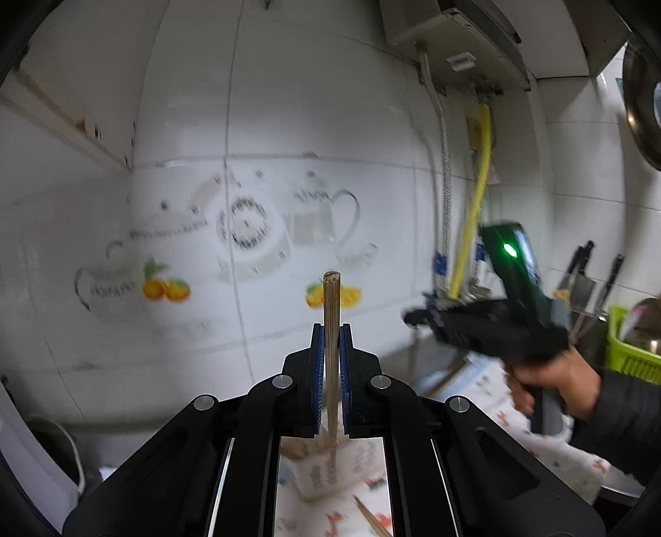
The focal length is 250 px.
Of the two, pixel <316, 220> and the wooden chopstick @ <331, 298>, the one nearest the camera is the wooden chopstick @ <331, 298>.
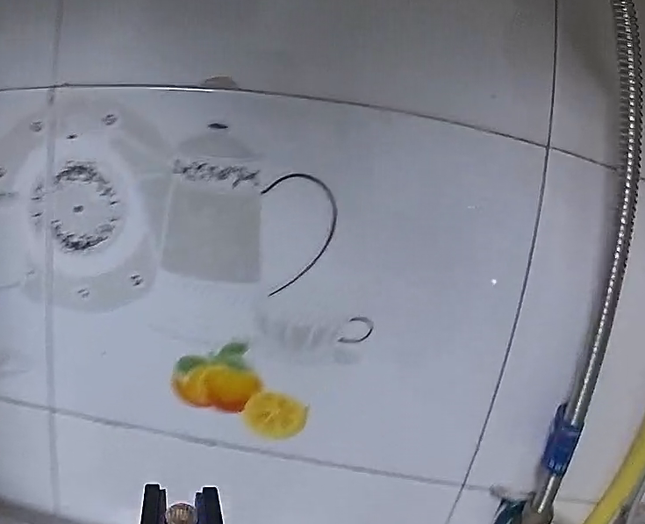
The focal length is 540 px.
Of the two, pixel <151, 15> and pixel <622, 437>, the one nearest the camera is pixel <151, 15>.
